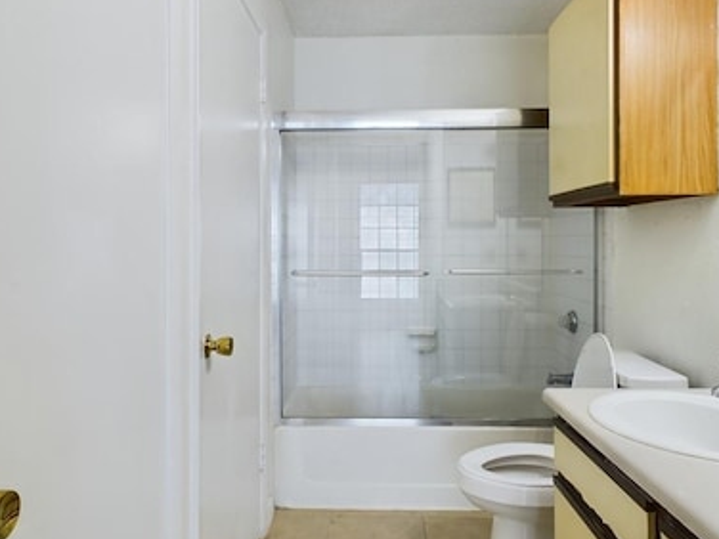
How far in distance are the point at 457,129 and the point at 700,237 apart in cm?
137

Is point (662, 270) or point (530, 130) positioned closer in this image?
point (662, 270)

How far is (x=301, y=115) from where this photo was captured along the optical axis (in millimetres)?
2823

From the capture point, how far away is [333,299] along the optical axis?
119 inches

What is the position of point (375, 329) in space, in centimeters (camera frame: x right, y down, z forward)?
(8, 30, 306)

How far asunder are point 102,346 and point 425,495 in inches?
85.5

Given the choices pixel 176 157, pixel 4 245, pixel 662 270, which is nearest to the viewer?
pixel 4 245

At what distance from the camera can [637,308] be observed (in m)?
2.29

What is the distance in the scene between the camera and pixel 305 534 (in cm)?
255

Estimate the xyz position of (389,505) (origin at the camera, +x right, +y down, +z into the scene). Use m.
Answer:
(0.14, 1.09, 2.79)

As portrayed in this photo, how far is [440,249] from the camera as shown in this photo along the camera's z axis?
118 inches

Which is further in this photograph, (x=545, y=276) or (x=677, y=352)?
(x=545, y=276)

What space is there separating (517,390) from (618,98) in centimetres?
172

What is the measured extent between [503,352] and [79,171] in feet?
8.24

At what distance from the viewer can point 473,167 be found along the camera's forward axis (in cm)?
294

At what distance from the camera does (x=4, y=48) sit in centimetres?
67

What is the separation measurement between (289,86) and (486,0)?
109 cm

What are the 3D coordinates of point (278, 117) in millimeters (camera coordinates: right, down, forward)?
(-392, -736, 2731)

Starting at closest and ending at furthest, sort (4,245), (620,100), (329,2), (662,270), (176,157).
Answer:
(4,245) → (176,157) → (620,100) → (662,270) → (329,2)

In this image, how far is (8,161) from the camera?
69cm

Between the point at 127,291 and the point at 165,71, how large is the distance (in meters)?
0.48

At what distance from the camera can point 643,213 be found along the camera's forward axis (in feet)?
7.29
